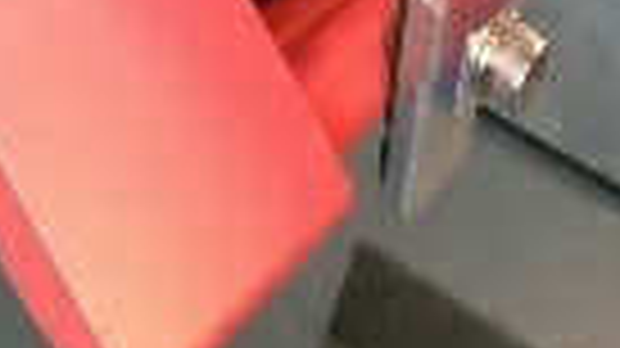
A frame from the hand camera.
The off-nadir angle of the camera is 38 deg.
